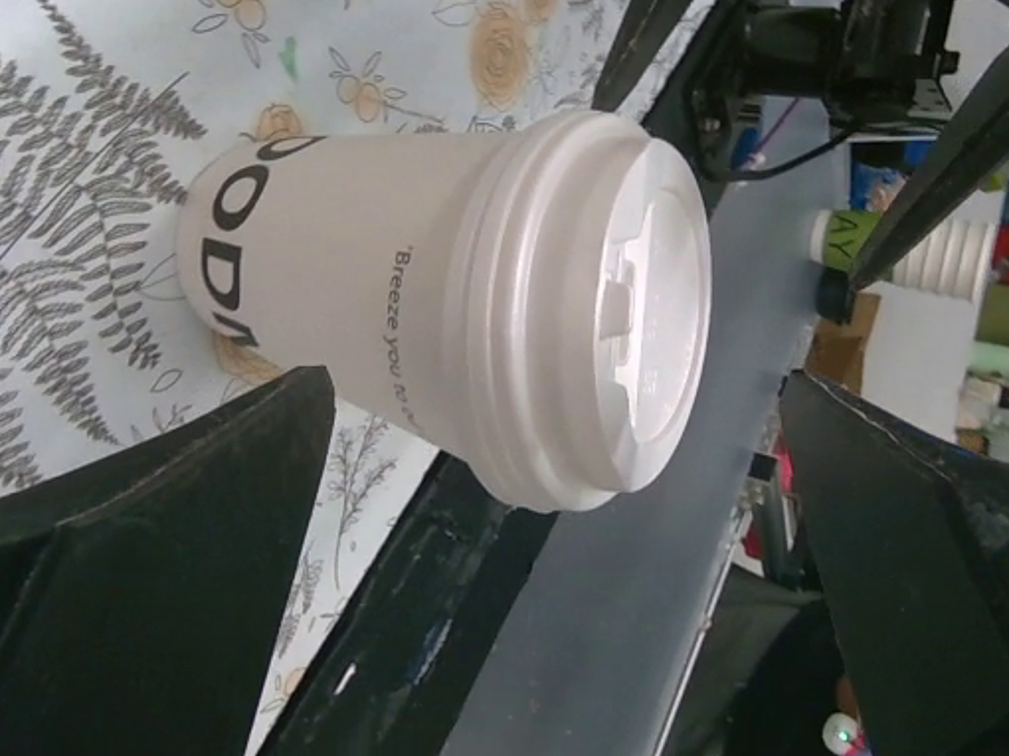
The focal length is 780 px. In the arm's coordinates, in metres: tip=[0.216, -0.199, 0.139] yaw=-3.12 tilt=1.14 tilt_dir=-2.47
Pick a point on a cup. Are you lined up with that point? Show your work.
Cup: pixel (402, 307)
Going straight down, the gripper lands at: (557, 388)
Error right in the picture ≈ -0.006 m
Error up in the picture ≈ 0.012 m
Picture right, in the arm's axes = (cos(yaw), sin(yaw)) = (cos(-3.12), sin(-3.12)) = (-1.000, -0.022)
Picture up, in the arm's axes = (-sin(yaw), cos(yaw)) = (0.022, -1.000)
Move = error right × picture right + error up × picture up = -0.006 × (-1.000, -0.022) + 0.012 × (0.022, -1.000) = (0.006, -0.012) m
New position = tip + move = (0.216, -0.199) + (0.006, -0.012) = (0.222, -0.211) m
Length of the move = √(0.006² + (-0.012)²) = 0.013 m
Lined up (within 0.02 m)? 0.013 < 0.02, so yes
